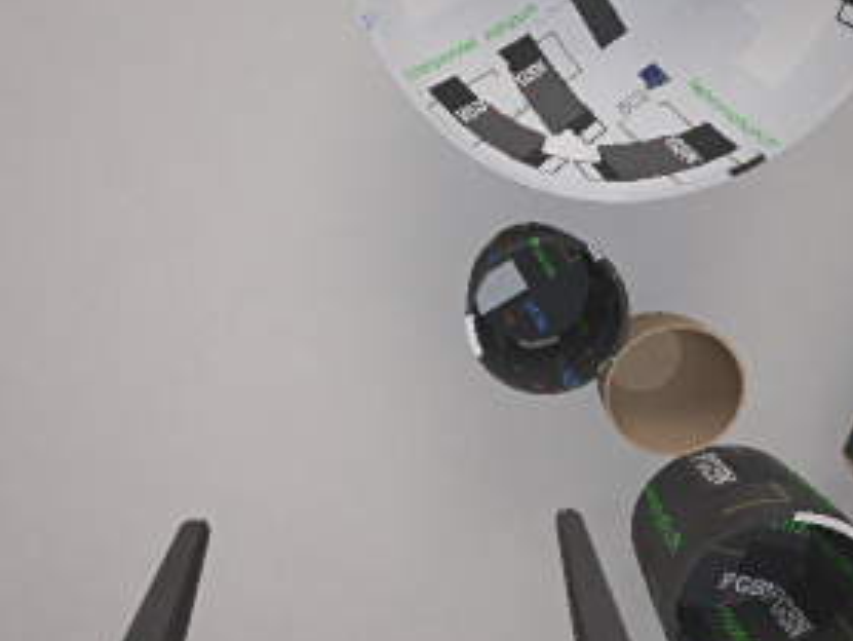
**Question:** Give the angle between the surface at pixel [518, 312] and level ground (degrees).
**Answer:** 0

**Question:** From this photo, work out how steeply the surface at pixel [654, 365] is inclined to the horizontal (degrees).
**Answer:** 1

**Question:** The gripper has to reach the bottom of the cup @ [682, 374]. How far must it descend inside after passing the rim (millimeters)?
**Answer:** 43

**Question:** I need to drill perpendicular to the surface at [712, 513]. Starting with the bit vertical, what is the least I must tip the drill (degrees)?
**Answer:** 90

